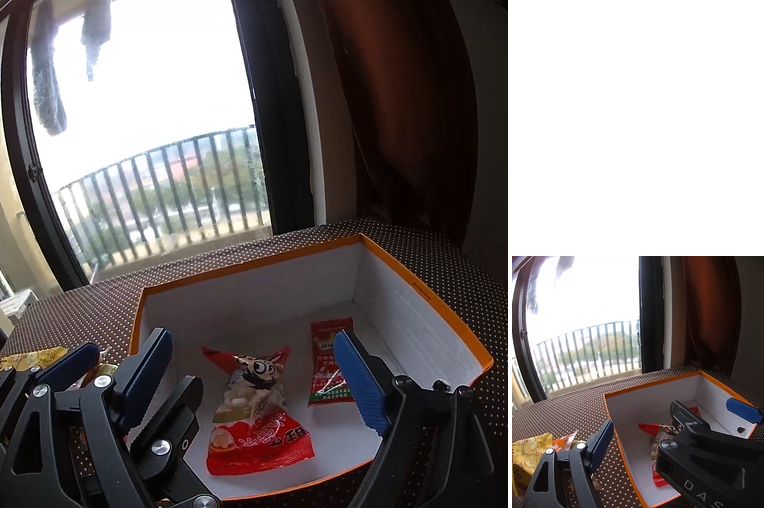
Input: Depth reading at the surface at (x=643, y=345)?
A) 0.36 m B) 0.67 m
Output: B)
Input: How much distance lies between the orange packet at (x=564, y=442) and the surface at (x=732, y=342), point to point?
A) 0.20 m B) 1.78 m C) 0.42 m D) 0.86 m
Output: D)
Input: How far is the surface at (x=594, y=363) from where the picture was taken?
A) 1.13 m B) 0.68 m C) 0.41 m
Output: B)
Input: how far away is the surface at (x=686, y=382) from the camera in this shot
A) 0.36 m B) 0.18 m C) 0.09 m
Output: A)
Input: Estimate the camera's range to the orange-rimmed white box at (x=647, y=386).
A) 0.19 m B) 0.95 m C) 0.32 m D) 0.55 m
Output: C)
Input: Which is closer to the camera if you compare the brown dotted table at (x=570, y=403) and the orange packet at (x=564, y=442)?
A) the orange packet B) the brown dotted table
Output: A)
